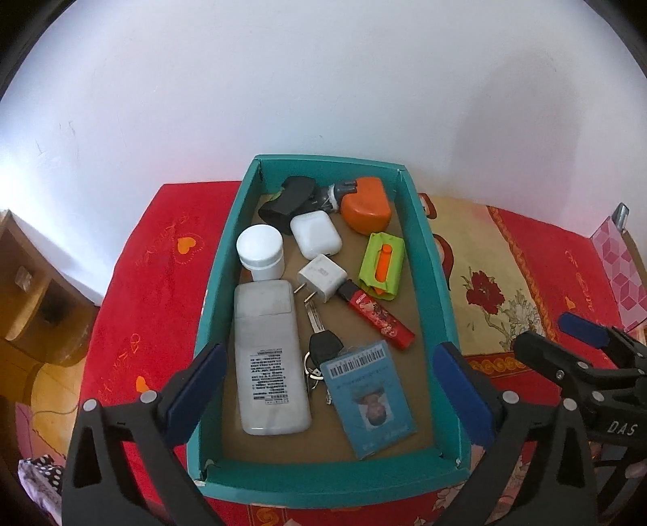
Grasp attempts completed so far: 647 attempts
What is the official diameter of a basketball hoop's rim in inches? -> A basketball hoop's rim is 18 inches in diameter.
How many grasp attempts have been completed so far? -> So far, 647 grasp attempts have been completed.
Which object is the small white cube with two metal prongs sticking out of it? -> It is a plug-in power adapter.
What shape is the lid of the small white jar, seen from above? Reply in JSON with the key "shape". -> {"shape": "round"}
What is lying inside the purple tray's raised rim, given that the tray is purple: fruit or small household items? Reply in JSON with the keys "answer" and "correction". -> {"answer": "small household items", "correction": "the tray is teal, not purple"}
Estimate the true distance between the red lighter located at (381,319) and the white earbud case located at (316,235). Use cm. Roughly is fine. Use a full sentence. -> The segment joining the red lighter located at (381,319) and the white earbud case located at (316,235) has a length of 10 centimeters.
